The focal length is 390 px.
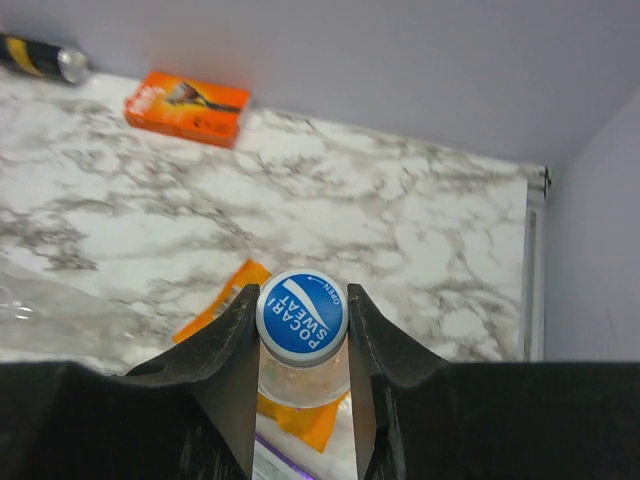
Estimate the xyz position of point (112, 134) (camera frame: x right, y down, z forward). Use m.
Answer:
(-0.333, -0.170, 0.617)

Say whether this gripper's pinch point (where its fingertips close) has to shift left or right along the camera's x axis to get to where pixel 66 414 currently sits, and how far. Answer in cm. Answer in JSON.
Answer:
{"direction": "left", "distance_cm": 2.0}

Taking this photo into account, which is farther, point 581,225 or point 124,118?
point 124,118

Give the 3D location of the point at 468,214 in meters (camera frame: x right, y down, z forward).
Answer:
(0.210, -0.040, 0.563)

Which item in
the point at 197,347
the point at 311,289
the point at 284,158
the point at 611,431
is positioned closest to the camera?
the point at 611,431

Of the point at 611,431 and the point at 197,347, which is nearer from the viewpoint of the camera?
the point at 611,431

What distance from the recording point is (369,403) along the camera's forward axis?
0.279ft

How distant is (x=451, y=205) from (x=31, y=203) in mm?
608

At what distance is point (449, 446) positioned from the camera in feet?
0.141

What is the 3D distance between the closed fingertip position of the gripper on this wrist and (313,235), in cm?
39.8

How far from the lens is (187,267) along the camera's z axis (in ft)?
1.718

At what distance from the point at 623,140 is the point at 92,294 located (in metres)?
0.686

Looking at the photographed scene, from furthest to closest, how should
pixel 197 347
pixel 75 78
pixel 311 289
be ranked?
pixel 75 78 > pixel 311 289 > pixel 197 347

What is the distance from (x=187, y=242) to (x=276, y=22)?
0.314 m

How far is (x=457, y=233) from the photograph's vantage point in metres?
0.550

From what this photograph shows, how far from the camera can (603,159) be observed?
0.499m

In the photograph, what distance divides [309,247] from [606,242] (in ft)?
1.177

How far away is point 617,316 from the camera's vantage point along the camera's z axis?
0.405m

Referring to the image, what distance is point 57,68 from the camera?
2.036ft

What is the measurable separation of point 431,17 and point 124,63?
19.74 inches

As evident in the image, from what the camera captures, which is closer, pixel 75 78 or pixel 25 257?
pixel 25 257

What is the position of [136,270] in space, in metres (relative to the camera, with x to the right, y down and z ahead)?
(-0.248, 0.038, 0.520)

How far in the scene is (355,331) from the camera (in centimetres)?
10.6

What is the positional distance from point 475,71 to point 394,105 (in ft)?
0.403

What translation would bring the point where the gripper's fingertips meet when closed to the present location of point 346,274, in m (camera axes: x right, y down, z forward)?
(0.038, 0.023, 0.373)

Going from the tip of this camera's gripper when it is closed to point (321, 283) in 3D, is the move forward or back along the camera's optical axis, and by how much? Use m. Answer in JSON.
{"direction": "back", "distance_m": 0.023}

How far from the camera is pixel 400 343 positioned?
0.088 m
